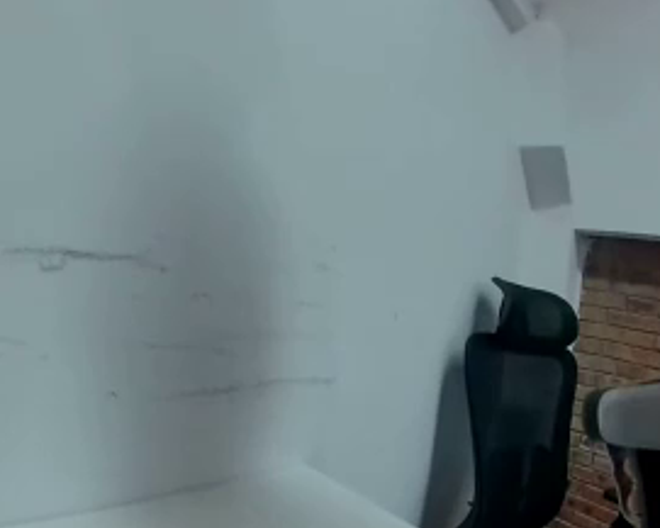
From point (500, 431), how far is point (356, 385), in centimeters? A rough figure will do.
50 cm

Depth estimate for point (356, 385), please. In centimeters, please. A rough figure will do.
63 cm

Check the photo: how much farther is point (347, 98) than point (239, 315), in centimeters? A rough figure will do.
17 cm

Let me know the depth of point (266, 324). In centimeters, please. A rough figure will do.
48 cm

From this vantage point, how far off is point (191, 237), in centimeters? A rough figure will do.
40 cm

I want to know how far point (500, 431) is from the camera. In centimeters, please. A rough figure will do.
86 cm

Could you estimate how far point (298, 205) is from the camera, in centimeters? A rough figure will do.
53 cm

